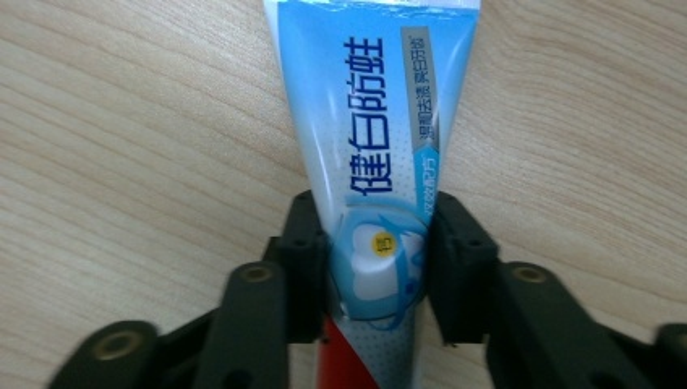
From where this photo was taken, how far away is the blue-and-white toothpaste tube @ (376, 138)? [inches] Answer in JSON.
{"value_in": 2.9}
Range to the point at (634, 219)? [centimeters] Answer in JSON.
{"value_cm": 11.7}
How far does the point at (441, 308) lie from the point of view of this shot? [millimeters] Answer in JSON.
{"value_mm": 78}
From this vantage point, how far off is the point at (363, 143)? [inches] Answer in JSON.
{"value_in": 2.9}
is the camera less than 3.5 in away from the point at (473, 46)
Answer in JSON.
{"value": false}
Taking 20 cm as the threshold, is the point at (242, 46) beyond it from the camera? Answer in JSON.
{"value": false}
